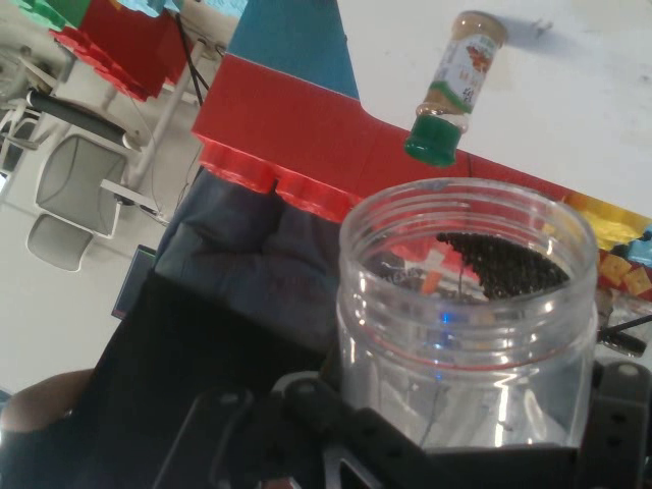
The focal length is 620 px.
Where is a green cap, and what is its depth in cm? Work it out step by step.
Position in the image: (433, 140)
Edge pixels: (411, 130), (455, 150)
Size in the image = sqrt((455 - 411)**2 + (150 - 130)**2) = 48 px
Physical size ~ 3.2 cm
Depth = focal length * physical size / size in the image = 620 * 3.2 / 48 = 41.3 cm
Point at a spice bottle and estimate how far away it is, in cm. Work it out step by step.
Position in the image: (479, 35)
Edge pixels: (434, 79), (477, 97)
Size in the image = sqrt((477 - 434)**2 + (97 - 79)**2) = 47 px
Physical size ~ 3.1 cm
Depth = focal length * physical size / size in the image = 620 * 3.1 / 47 = 40.9 cm
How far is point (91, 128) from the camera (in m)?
3.060
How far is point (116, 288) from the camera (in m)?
3.464
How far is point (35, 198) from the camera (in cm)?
349.7
